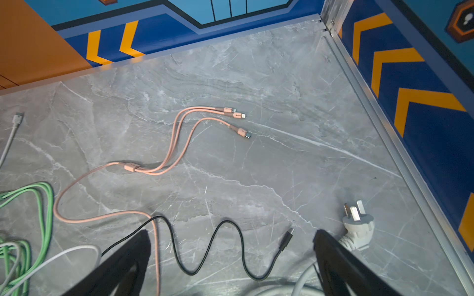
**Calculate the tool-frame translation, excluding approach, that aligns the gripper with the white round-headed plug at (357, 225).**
The gripper should go 14.5 cm to the right and 7.7 cm down.

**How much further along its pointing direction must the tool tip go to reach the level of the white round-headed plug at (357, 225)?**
7.2 cm along the approach axis.

